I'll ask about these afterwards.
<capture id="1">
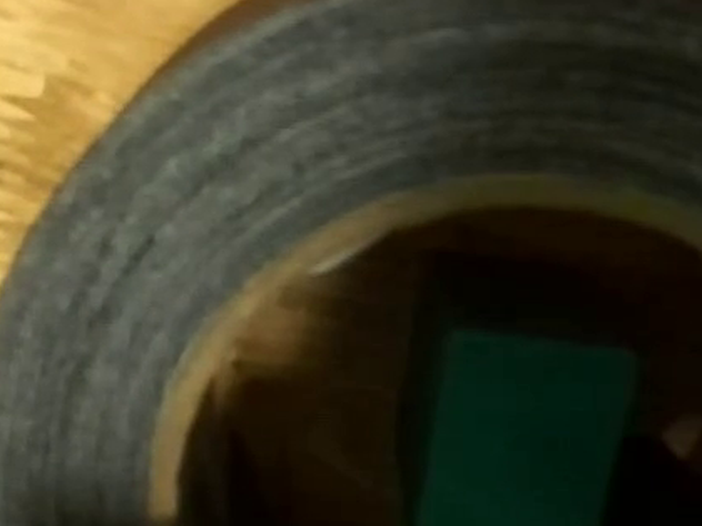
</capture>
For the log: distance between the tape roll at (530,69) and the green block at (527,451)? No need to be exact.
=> around 2 inches
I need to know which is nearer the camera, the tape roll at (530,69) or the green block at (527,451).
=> the tape roll
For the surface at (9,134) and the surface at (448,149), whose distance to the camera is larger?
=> the surface at (9,134)
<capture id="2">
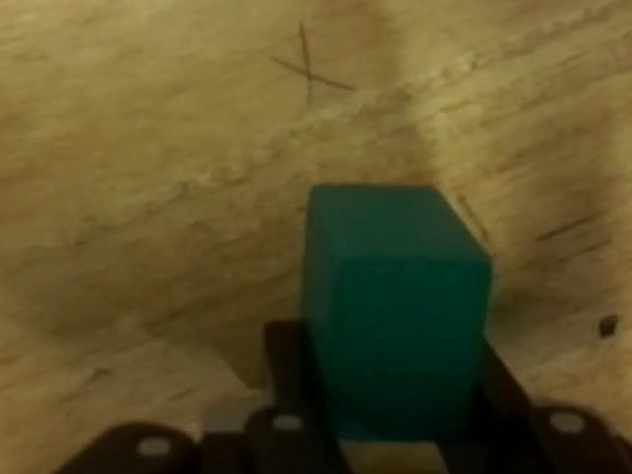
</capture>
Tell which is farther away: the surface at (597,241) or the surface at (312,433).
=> the surface at (597,241)
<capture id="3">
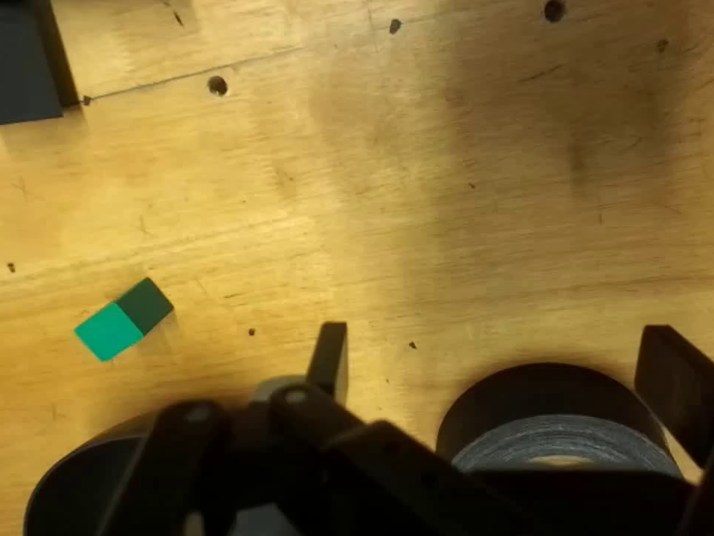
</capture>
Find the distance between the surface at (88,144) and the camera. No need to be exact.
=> around 12 inches
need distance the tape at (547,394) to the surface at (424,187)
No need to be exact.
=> around 5 inches
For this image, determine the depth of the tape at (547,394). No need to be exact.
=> around 10 inches
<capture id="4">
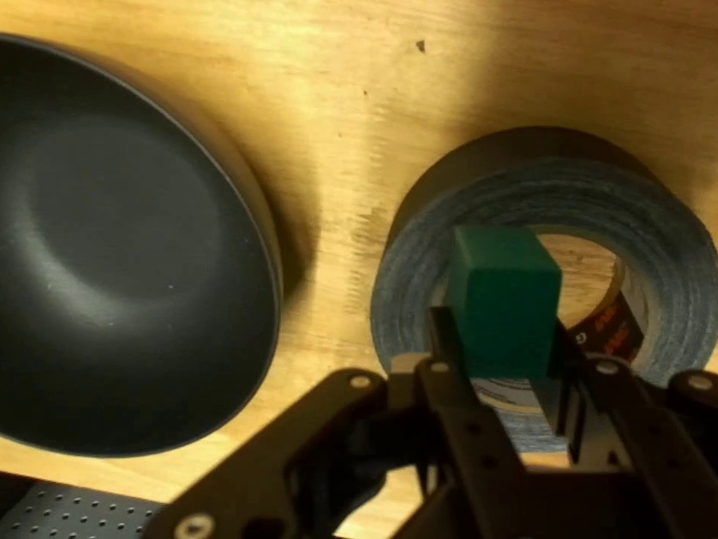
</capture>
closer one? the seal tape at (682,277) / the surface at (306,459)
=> the surface at (306,459)
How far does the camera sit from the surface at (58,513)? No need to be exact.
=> around 25 inches
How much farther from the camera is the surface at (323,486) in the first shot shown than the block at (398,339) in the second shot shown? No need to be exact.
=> 2 inches
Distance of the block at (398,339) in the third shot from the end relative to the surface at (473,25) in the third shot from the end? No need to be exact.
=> around 2 inches
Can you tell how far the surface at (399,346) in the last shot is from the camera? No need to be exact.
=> around 8 inches
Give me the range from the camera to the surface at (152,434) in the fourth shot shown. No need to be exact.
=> around 10 inches
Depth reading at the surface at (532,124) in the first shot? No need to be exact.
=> around 5 inches
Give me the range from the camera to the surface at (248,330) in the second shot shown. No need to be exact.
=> around 7 inches
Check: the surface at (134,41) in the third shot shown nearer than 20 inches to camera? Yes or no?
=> yes
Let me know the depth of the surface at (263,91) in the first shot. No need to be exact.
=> around 5 inches
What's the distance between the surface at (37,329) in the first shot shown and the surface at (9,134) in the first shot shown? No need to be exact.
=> around 2 inches
